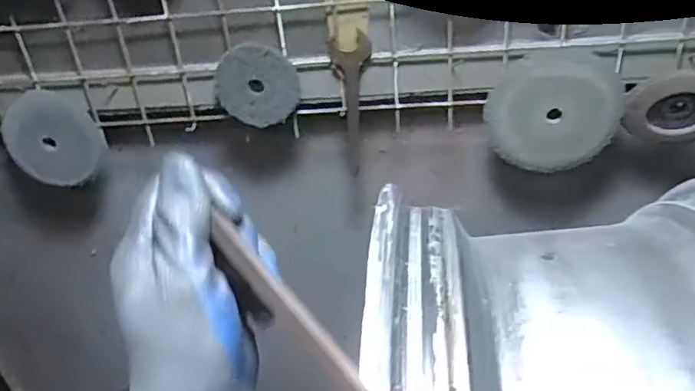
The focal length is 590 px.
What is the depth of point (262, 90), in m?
0.590
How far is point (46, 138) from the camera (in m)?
0.640
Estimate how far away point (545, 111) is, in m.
0.582
